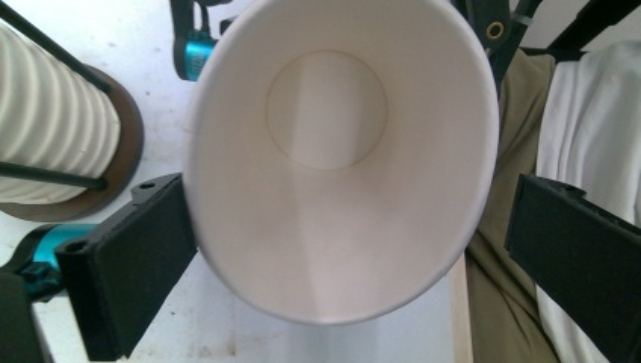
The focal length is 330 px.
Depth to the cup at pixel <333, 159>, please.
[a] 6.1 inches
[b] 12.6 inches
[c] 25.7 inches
[a]
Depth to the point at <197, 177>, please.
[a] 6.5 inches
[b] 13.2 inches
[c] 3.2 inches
[c]
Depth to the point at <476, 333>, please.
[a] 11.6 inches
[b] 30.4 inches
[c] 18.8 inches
[a]
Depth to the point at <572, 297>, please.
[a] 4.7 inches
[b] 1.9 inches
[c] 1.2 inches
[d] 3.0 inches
[d]
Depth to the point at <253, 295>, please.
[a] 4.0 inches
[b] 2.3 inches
[a]
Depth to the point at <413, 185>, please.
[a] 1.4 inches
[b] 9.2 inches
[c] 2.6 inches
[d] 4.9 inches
[d]
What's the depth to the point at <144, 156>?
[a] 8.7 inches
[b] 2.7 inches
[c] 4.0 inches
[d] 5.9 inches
[a]
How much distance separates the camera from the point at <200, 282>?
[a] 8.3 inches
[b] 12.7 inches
[a]
